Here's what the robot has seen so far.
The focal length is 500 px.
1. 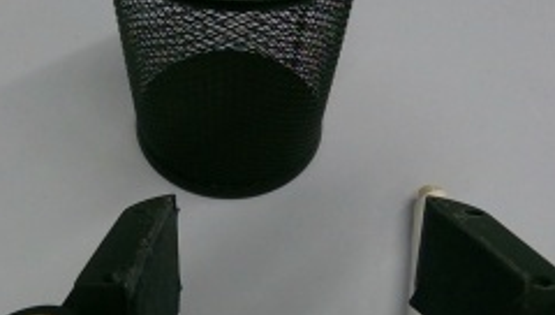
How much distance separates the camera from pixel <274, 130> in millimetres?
184 millimetres.
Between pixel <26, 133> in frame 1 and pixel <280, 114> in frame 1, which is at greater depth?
Pixel <26, 133> in frame 1.
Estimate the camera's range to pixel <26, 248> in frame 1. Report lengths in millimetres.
187 millimetres.
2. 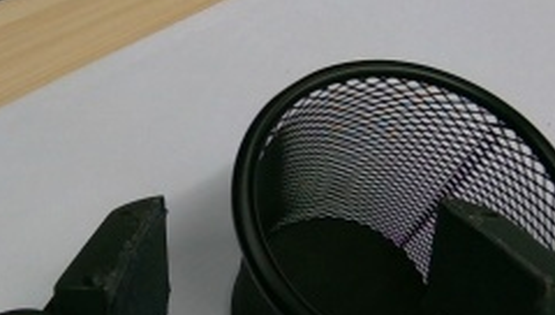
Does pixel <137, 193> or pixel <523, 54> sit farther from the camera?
Pixel <523, 54>.
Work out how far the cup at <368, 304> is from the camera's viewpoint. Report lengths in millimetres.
205 millimetres.
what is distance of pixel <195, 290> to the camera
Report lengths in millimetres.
204 millimetres.
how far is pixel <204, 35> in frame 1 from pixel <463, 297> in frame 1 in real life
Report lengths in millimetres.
97 millimetres.
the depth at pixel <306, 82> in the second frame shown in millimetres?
140 millimetres.
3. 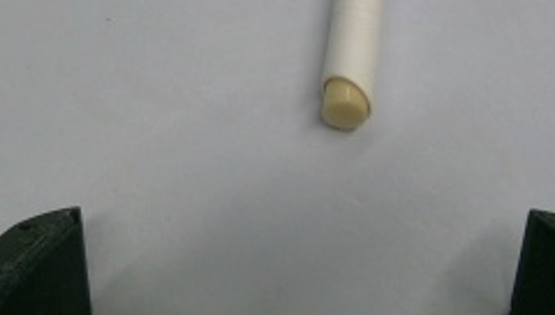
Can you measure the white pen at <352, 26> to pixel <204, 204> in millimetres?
60 millimetres.
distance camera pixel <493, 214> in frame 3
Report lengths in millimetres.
116 millimetres.
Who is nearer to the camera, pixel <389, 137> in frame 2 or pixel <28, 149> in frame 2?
Pixel <389, 137> in frame 2.
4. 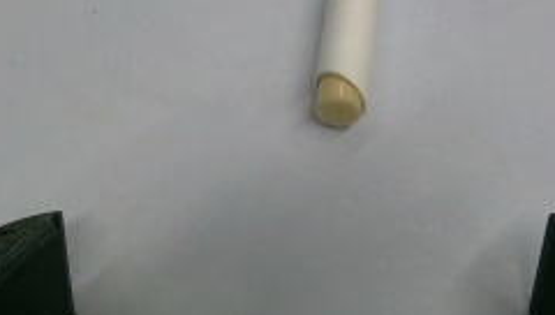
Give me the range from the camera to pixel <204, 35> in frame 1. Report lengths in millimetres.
142 millimetres.
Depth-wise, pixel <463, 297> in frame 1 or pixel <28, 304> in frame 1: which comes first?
Pixel <463, 297> in frame 1.
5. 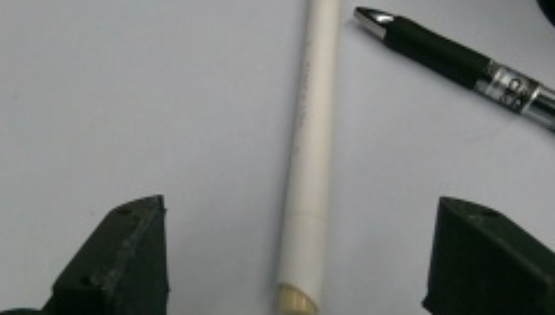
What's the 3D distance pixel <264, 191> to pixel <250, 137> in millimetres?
22 millimetres.
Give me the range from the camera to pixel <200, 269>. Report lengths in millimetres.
149 millimetres.
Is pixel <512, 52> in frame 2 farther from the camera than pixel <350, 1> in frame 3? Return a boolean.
True
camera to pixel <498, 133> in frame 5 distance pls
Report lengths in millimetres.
181 millimetres.
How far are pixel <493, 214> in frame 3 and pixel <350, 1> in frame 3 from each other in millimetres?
66 millimetres.
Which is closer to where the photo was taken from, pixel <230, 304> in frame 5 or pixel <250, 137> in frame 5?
Pixel <230, 304> in frame 5.
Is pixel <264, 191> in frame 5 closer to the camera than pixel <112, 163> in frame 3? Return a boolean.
False
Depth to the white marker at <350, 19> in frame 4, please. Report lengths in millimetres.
129 millimetres.
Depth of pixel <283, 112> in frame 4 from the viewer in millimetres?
124 millimetres.
